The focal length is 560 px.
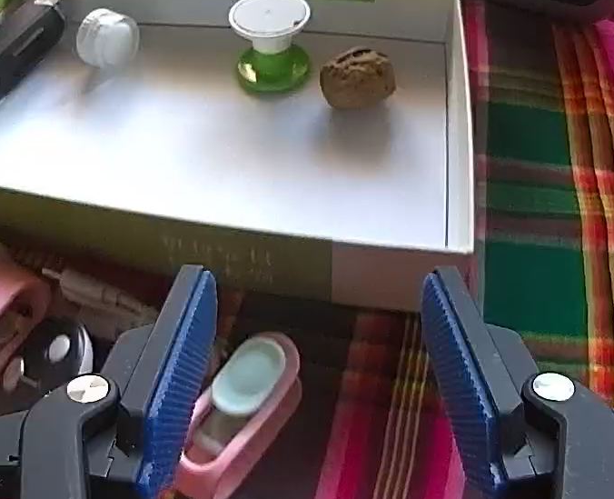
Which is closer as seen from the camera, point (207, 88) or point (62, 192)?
point (62, 192)

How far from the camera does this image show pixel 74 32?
0.878 feet

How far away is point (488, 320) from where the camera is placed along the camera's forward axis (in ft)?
0.562

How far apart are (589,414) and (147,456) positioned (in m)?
0.065

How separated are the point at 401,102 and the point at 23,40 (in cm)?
18.3

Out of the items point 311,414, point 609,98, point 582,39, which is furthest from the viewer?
point 582,39

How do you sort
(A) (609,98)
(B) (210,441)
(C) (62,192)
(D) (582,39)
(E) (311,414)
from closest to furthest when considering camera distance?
1. (B) (210,441)
2. (E) (311,414)
3. (C) (62,192)
4. (A) (609,98)
5. (D) (582,39)

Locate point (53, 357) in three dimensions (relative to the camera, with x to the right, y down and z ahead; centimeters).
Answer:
(-7.1, 3.3, 14.6)

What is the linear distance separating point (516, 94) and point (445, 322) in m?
0.167

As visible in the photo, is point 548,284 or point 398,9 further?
point 398,9

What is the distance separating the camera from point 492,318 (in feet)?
0.563

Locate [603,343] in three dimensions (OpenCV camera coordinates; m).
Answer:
(0.095, 0.034, 0.163)

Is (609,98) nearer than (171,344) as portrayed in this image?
No

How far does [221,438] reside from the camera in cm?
13.6

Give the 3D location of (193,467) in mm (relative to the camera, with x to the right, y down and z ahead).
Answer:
(-28, 55, 130)

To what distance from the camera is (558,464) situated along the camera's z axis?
6.7 cm

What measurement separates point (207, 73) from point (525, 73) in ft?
0.490

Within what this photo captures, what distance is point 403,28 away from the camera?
0.802 ft

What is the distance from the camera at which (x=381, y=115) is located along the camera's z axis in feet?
0.729

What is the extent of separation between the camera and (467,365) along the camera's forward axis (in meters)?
0.089

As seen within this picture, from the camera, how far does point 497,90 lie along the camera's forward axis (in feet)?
0.765
